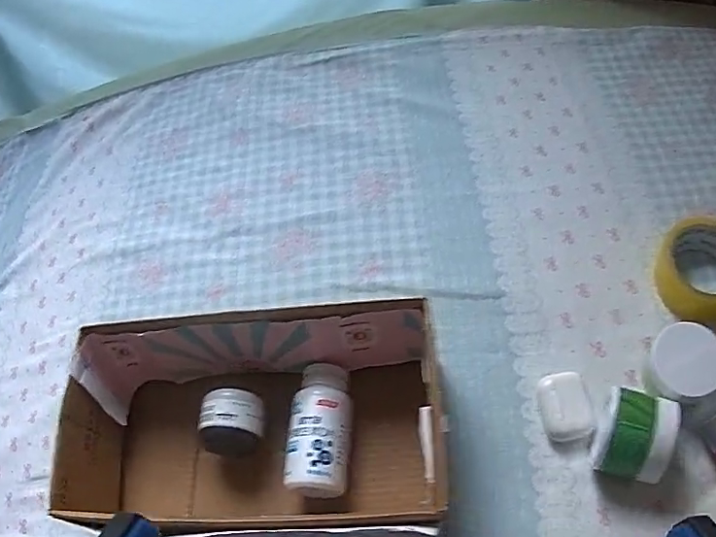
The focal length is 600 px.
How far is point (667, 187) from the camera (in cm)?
57.4
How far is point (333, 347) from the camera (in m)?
0.49
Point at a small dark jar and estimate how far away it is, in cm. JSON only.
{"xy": [230, 419], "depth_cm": 47.1}
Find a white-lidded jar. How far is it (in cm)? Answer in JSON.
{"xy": [688, 361], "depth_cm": 45.3}
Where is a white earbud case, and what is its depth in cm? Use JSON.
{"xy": [564, 406], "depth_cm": 47.8}
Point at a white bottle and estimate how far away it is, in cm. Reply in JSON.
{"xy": [317, 430], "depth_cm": 46.1}
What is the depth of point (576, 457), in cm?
47.3
